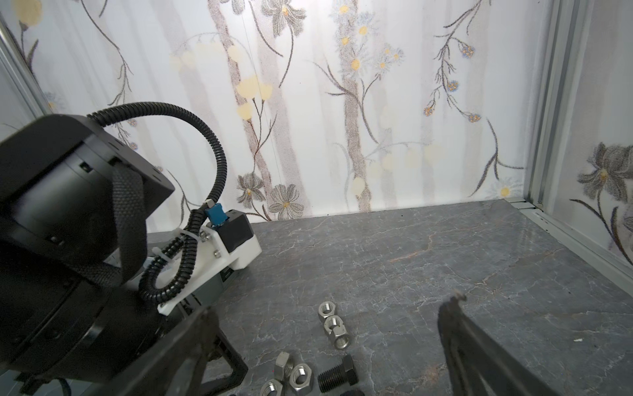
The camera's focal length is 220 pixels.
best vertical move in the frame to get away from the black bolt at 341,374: up
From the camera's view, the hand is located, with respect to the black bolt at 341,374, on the left.
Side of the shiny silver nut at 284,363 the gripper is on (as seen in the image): right
